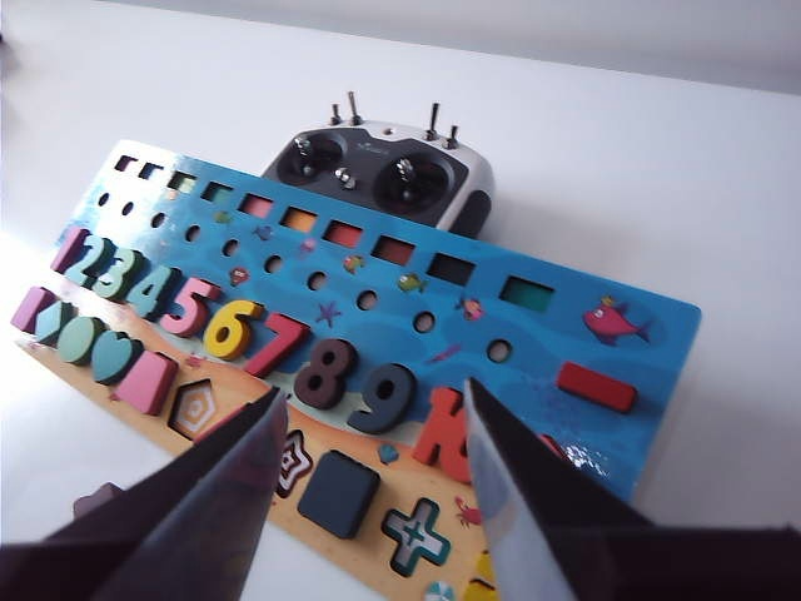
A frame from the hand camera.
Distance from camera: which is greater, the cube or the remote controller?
the remote controller
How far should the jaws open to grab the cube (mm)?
34 mm
